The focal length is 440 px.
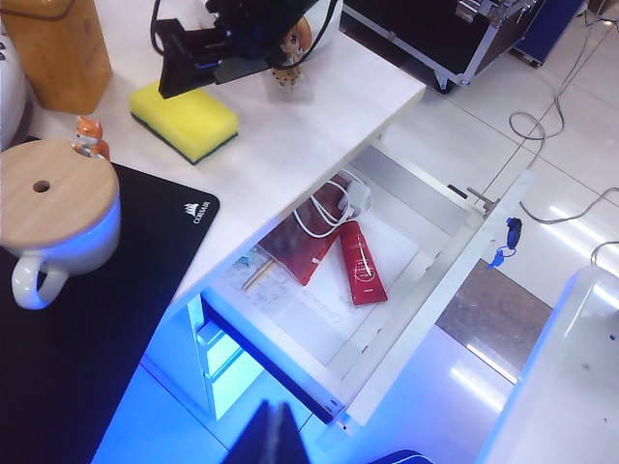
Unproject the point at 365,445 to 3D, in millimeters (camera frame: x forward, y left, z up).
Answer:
(1053, -113, -506)

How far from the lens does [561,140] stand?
5.950ft

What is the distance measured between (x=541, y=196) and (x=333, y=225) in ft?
4.268

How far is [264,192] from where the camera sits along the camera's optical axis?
0.476 metres

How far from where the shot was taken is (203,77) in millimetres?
381

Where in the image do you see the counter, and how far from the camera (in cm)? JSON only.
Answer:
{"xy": [290, 146], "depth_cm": 52.0}

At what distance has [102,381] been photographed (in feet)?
1.133

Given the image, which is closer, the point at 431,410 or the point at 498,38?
the point at 431,410

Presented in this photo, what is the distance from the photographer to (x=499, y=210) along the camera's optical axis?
53.7cm

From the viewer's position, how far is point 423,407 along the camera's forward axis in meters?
1.126

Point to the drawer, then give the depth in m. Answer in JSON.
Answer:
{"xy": [387, 280], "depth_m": 0.604}

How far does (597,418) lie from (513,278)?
1.038 metres

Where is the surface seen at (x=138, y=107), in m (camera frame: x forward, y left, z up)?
(0.476, 0.193, 0.136)

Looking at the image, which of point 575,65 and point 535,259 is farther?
point 575,65

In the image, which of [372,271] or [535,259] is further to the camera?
[535,259]

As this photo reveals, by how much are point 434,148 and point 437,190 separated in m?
1.108

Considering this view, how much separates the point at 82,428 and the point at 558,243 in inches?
61.22

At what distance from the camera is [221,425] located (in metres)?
1.029

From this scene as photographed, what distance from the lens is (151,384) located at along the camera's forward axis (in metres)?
1.052
